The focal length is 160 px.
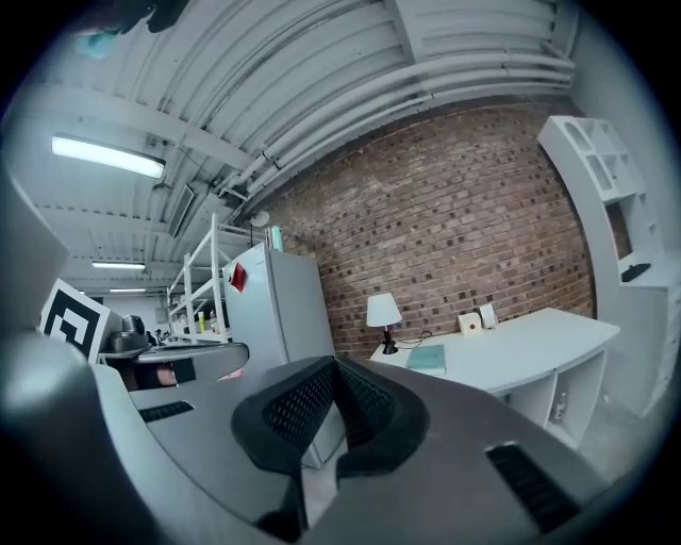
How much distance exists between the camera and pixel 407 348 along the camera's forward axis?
0.851m

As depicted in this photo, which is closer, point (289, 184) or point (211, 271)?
point (289, 184)

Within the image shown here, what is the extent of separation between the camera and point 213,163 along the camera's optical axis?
123.1cm

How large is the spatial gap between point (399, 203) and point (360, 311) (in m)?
0.812

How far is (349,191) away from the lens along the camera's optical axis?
1.189 meters

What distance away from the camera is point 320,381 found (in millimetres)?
87

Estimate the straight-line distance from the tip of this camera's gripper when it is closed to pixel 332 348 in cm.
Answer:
113.9

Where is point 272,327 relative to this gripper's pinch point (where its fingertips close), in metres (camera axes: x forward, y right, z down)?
(0.631, -0.316, 0.198)

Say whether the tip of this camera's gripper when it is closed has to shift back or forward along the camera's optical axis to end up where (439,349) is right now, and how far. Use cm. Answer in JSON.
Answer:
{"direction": "forward", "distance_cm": 53.3}

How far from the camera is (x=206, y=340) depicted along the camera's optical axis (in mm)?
1049

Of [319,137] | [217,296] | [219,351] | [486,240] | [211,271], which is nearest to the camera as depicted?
[219,351]

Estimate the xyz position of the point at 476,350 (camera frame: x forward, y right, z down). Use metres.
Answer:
(0.555, 0.623, 0.337)

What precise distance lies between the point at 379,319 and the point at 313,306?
459mm

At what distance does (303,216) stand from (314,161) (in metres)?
0.585

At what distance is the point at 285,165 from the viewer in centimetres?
125.2

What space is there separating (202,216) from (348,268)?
6.328ft

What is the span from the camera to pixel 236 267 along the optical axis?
854mm

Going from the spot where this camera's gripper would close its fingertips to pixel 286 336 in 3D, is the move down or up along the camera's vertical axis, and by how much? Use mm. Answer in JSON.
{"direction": "down", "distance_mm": 263}

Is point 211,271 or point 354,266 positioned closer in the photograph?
point 354,266

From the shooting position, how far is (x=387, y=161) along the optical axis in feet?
3.434

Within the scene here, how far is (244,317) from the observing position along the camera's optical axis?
2.779ft

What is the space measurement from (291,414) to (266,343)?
829mm

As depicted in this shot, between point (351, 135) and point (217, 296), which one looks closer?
point (217, 296)

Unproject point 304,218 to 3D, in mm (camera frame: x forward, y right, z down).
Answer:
(1385, -304, -522)

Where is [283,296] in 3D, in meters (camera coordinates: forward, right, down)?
(0.842, -0.299, 0.109)

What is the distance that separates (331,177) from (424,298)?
121.9 cm

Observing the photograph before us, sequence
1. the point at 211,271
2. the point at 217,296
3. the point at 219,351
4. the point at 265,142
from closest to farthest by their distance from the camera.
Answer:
the point at 219,351 → the point at 217,296 → the point at 265,142 → the point at 211,271
